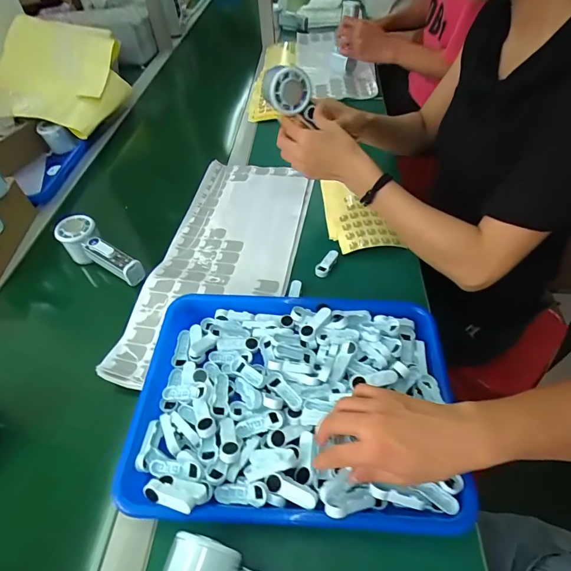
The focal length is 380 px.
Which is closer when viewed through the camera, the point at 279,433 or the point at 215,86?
the point at 279,433

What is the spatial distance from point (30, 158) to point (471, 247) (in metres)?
0.849

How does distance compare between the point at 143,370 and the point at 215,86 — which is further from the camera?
the point at 215,86

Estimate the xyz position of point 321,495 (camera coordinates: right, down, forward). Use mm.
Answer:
(33, 191, 344)

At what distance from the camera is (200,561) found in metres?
0.295

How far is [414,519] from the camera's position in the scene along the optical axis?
0.332 metres

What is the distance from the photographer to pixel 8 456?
1.570 ft

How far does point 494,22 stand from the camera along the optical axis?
524mm

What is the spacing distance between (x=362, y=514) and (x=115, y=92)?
90.4 centimetres

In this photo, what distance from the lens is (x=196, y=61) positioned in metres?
1.257

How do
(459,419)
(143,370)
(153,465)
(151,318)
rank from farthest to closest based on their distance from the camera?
(151,318) > (143,370) > (153,465) > (459,419)

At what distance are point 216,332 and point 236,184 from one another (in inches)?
13.09

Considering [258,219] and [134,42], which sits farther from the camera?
[134,42]

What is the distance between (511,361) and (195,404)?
67.7 cm

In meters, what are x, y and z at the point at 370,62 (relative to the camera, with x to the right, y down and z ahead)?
(0.200, -0.523, 0.887)

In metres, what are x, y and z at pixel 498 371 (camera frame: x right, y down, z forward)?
(0.440, 0.179, 0.781)

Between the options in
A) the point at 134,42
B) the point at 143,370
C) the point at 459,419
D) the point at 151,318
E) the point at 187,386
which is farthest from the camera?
the point at 134,42

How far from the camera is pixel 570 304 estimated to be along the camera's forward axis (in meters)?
1.354

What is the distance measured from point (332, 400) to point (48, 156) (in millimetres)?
777

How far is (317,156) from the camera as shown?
0.482 metres

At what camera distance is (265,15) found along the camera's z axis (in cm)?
100.7

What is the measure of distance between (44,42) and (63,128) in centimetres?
18.9

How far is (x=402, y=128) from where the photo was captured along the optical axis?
0.616 metres
